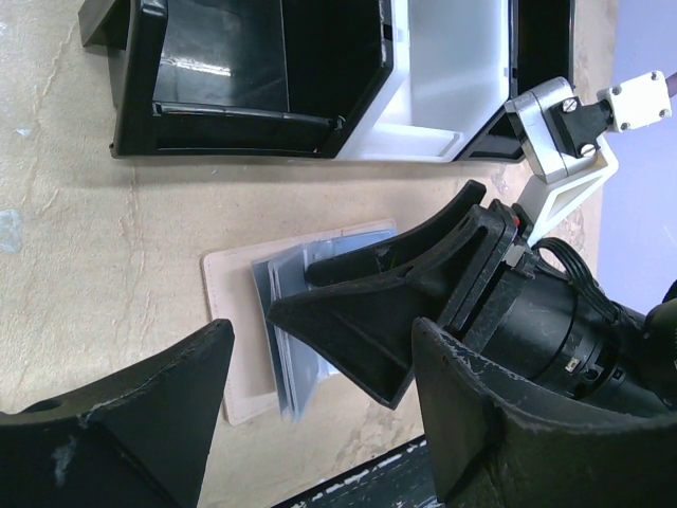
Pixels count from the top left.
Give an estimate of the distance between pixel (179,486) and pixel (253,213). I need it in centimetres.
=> ~16.9 cm.
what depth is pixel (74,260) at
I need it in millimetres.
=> ~185 mm.
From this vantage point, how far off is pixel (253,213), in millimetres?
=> ~245 mm.
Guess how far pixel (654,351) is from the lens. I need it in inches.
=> ~6.4 in.
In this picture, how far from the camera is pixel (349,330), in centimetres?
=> ~19.8 cm.
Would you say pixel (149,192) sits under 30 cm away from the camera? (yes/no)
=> Yes.
